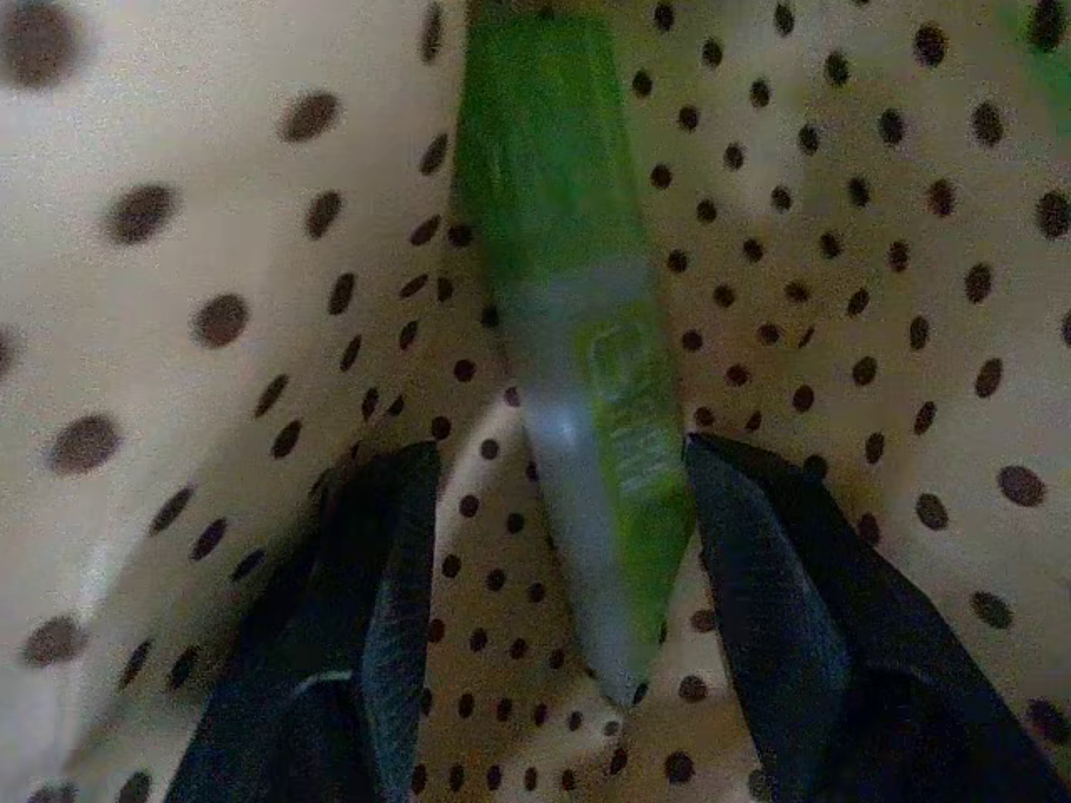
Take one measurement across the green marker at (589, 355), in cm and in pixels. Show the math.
Actual size ≈ 2.4 cm
Endpoints: (514, 370), (667, 341)
Size in the image = √((667 - 514)² + (370 - 341)²) = 156 px
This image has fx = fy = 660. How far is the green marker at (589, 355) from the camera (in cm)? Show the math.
Depth = focal length · actual size / size in the image = 660 · 2.4 / 156 = 10.2 cm
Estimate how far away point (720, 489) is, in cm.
9.1
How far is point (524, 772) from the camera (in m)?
0.11
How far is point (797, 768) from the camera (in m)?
0.07
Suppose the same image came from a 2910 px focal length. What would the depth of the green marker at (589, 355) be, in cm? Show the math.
Depth = focal length · actual size / size in the image = 2910 · 2.4 / 156 = 44.8 cm
